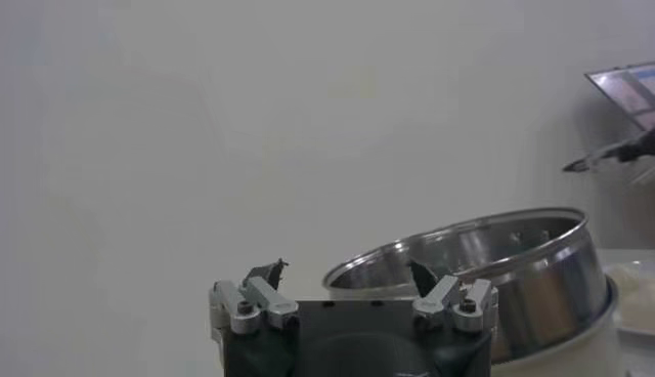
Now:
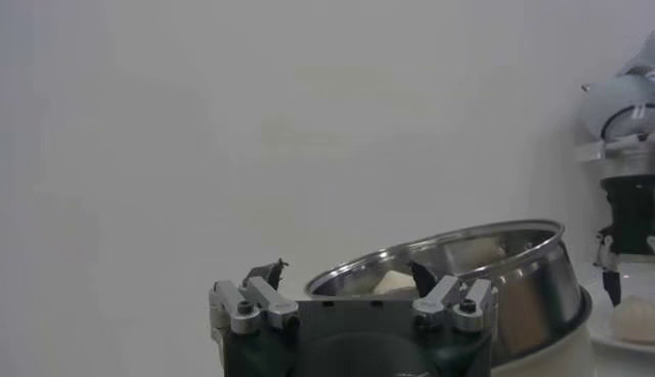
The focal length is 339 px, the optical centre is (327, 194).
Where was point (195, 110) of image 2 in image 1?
[200, 107]
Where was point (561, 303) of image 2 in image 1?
[586, 294]
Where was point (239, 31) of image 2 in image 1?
[242, 25]
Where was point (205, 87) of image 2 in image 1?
[208, 83]
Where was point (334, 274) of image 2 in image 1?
[349, 266]
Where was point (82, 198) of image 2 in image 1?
[89, 199]
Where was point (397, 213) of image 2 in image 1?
[404, 206]
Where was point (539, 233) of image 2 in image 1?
[560, 220]
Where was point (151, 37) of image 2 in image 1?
[153, 33]
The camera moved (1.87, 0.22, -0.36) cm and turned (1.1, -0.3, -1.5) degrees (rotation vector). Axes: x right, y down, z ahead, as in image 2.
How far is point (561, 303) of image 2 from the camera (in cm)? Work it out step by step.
In image 1: (586, 294)
Lens distortion: small
Corrected for the turn = (586, 294) rotated by (-1.1, 0.3, 1.5) degrees = (588, 308)
Parallax in x = 588 - 561 = 27 px
Pixels from centre = 588 - 327 = 261 px
Depth = (focal length * move right - pixels from centre * move ahead) / parallax = (339 * 1.87 - 261 * (-0.36)) / 27 = (633.93 - (-93.96)) / 27 = 727.89 / 27 = 27.0 cm
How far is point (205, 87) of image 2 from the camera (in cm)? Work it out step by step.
In image 1: (208, 83)
Lens distortion: small
Corrected for the turn = (208, 83) rotated by (-1.1, 0.3, 1.5) degrees = (214, 87)
Parallax in x = 214 - 205 = 9 px, too small to triangulate
Estimated depth: about 67.1 cm
